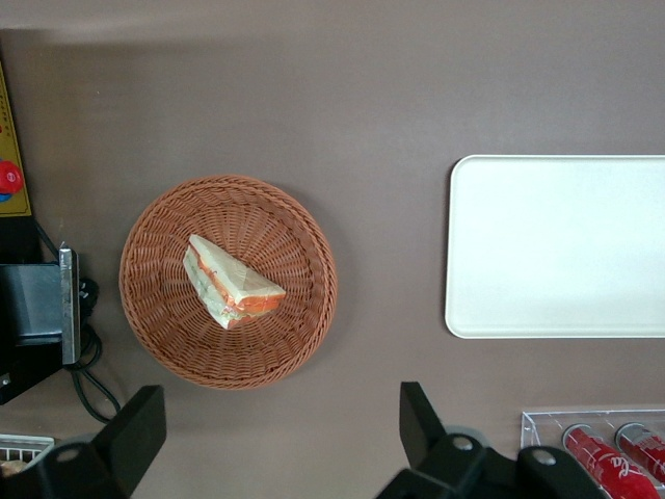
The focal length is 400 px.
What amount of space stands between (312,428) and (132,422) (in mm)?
561

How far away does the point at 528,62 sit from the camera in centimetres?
55.3

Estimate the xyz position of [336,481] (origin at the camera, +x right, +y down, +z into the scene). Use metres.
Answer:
(0.001, 0.365, 0.644)

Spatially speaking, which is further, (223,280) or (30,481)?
(223,280)

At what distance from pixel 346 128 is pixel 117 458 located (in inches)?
20.41

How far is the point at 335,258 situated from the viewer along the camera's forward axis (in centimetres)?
59.3

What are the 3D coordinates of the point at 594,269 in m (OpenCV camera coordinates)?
(0.384, 0.022, 0.592)

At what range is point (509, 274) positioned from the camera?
59.3cm

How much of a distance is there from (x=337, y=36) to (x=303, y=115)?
0.12 m

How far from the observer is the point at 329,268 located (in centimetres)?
53.9

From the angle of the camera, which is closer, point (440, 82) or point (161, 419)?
point (161, 419)

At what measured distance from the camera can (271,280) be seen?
1.914ft

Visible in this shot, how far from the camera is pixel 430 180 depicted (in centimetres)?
57.6

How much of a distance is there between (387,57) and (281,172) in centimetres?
21.5

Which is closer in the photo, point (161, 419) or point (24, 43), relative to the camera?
point (161, 419)

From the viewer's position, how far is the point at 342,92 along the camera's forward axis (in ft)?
1.84

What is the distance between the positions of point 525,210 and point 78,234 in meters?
0.65

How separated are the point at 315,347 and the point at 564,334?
14.87 inches

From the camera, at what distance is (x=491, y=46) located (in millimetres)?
551

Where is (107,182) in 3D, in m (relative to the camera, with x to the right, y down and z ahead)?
(-0.329, -0.105, 0.579)

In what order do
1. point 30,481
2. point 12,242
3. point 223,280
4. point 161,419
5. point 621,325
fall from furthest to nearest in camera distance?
point 621,325 > point 12,242 > point 223,280 > point 161,419 > point 30,481

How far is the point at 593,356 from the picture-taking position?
2.008 ft

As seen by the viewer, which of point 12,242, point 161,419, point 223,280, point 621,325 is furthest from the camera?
point 621,325
